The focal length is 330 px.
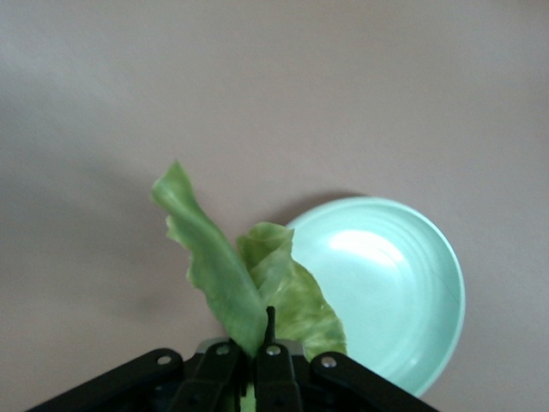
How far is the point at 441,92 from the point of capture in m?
0.287

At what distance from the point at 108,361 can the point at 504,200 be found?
37.4cm

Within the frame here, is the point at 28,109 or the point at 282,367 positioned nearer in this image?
the point at 282,367

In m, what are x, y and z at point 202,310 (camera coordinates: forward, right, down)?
(0.266, -0.060, 0.081)

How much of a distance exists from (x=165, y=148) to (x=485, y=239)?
29.8cm

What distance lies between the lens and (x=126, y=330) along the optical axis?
255 mm

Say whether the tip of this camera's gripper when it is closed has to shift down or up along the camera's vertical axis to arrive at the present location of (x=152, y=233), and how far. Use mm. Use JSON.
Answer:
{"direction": "up", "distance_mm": 44}

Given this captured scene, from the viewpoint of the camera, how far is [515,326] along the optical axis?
13.11 inches

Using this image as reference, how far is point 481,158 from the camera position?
0.995 ft

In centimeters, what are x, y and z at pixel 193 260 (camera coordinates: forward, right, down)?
(14.8, -3.7, 2.3)

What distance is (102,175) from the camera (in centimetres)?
24.0

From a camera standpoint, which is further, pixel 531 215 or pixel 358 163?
pixel 531 215

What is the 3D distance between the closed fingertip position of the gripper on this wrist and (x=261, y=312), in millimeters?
24

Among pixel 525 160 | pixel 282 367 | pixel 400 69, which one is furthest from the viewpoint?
pixel 525 160

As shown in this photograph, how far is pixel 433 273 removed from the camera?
0.295 meters

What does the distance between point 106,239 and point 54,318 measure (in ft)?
0.231

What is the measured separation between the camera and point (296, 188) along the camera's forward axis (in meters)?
0.271

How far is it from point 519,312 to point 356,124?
256 millimetres

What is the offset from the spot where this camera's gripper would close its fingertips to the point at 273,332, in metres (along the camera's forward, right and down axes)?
(-0.028, 0.009, -0.012)

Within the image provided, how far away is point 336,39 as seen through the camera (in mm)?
264

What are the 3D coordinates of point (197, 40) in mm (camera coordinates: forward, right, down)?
(243, -58, -124)

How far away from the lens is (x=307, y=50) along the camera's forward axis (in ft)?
0.853

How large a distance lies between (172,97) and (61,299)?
0.170m

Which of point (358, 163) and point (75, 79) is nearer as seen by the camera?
point (75, 79)

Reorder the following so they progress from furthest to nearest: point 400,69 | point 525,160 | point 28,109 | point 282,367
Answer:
point 525,160, point 400,69, point 28,109, point 282,367

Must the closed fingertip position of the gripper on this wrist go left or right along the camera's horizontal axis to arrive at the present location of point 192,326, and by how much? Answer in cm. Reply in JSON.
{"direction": "left", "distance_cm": 5.8}

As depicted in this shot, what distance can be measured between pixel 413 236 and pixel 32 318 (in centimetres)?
30.4
